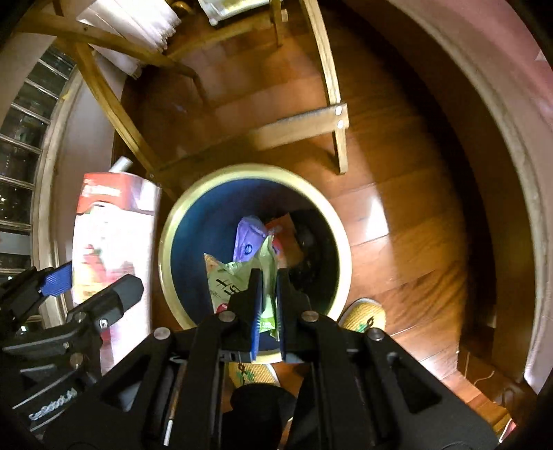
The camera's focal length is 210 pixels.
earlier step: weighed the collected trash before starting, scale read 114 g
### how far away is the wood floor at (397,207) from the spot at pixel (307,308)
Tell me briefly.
approx 43.4cm

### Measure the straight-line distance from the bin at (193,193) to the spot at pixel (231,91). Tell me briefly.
47.4cm or so.

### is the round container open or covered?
open at the top

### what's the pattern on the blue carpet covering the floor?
there's no blue carpet there, the floor is shiny reddish-brown wood.

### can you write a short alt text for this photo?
a black robot gripper reaches over a round container with some wrappers in it, seen from above through a fisheye lens.

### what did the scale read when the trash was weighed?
114 g

